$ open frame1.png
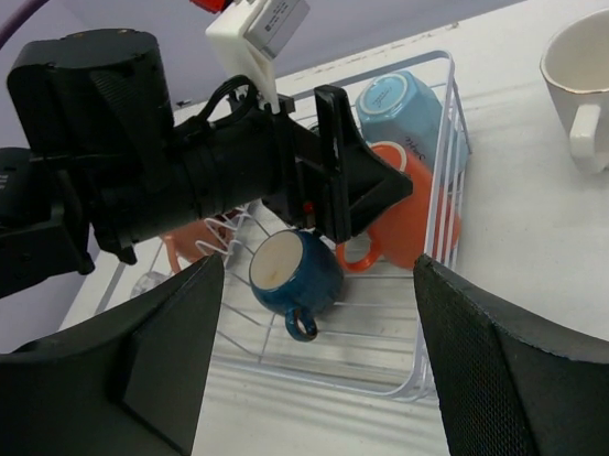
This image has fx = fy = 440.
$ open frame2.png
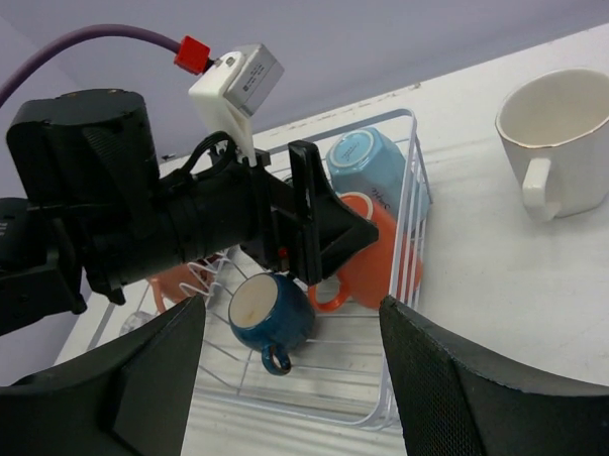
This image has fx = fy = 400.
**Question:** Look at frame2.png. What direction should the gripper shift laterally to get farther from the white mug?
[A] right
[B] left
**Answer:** B

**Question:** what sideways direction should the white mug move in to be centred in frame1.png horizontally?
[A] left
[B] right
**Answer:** A

